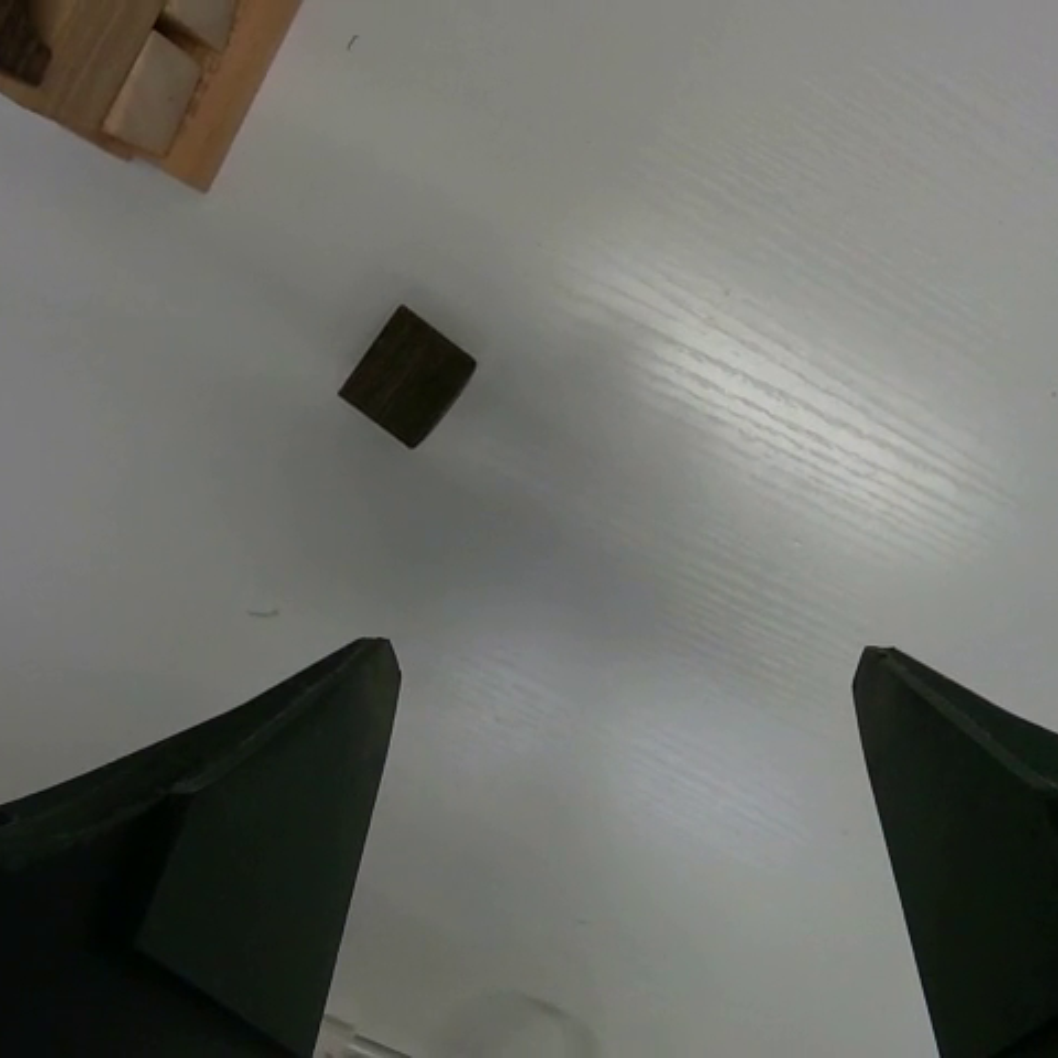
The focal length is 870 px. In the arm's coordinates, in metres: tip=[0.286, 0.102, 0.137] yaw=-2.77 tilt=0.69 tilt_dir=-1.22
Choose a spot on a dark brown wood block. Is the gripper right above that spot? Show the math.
Dark brown wood block: at (14, 42)
Spot straight below the gripper: (615, 529)
Gap right in the picture ≈ -0.130 m
Gap up in the picture ≈ 0.124 m
Picture right, in the arm's axes = (cos(yaw), sin(yaw)) = (cos(-2.77), sin(-2.77)) = (-0.932, -0.363)
Picture up, in the arm's axes = (-sin(yaw), cos(yaw)) = (0.363, -0.932)
Move = gap right × picture right + gap up × picture up = -0.130 × (-0.932, -0.363) + 0.124 × (0.363, -0.932) = (0.166, -0.068) m
Target = tip + move = (0.286, 0.102) + (0.166, -0.068) = (0.452, 0.034) m
Distance to move = √(0.166² + (-0.068)²) = 0.179 m
Lined up (within 0.02 m)? 0.179 ≥ 0.02, so no
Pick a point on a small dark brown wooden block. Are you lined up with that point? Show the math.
Small dark brown wooden block: at (411, 375)
Spot straight below the gripper: (615, 529)
Gap right in the picture ≈ -0.063 m
Gap up in the picture ≈ 0.053 m
Picture right, in the arm's axes = (cos(yaw), sin(yaw)) = (cos(-2.77), sin(-2.77)) = (-0.932, -0.363)
Picture up, in the arm's axes = (-sin(yaw), cos(yaw)) = (0.363, -0.932)
Move = gap right × picture right + gap up × picture up = -0.063 × (-0.932, -0.363) + 0.053 × (0.363, -0.932) = (0.078, -0.027) m
Target = tip + move = (0.286, 0.102) + (0.078, -0.027) = (0.364, 0.075) m
Distance to move = √(0.078² + (-0.027)²) = 0.083 m
Lined up (within 0.02 m)? 0.083 ≥ 0.02, so no
